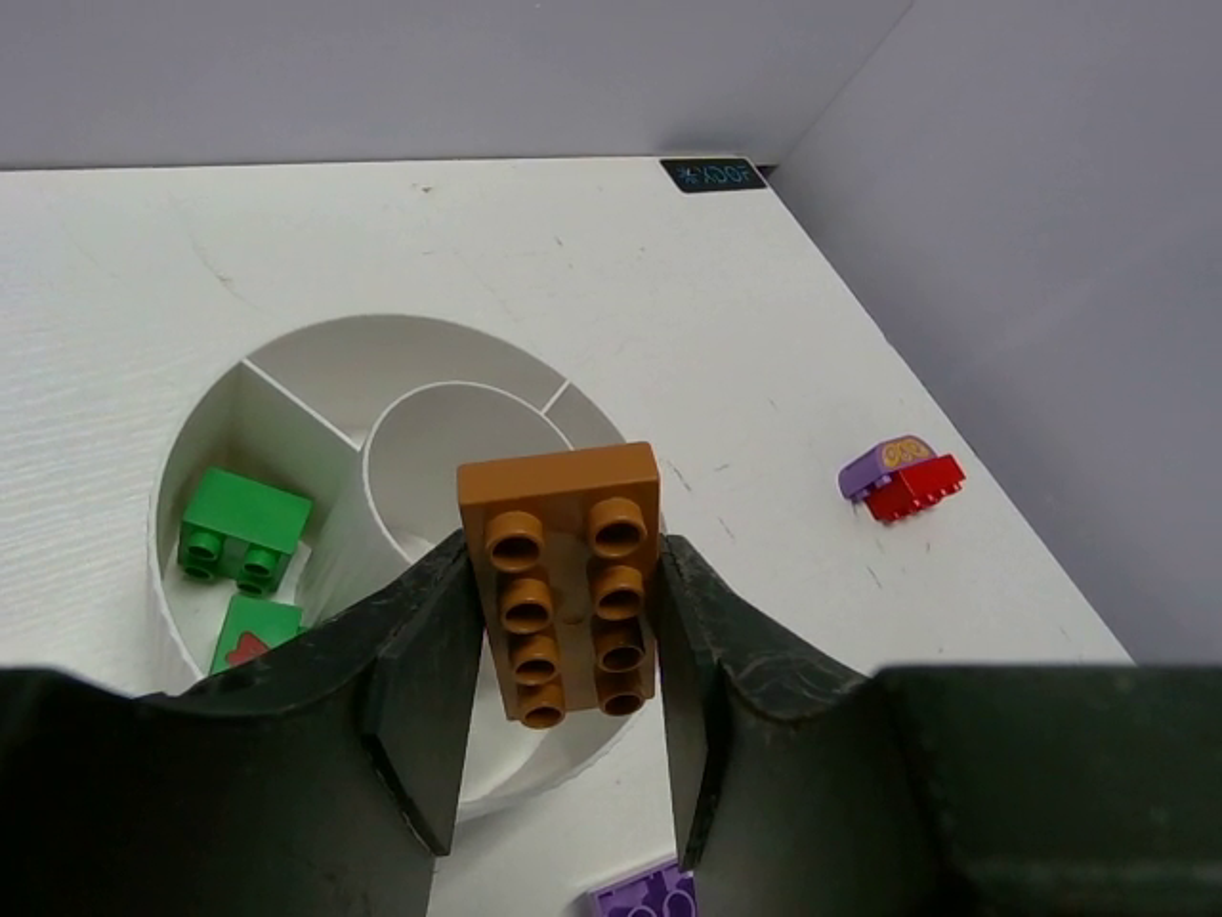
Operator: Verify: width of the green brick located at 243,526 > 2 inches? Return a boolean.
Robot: False
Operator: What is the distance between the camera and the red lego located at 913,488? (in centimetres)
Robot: Somewhere near 44.0 centimetres.
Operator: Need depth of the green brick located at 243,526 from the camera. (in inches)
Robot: 8.6 inches from the camera.
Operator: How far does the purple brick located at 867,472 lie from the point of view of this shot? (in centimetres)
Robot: Approximately 44.4 centimetres.
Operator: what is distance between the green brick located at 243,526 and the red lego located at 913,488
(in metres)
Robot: About 0.366 metres, straight-line.
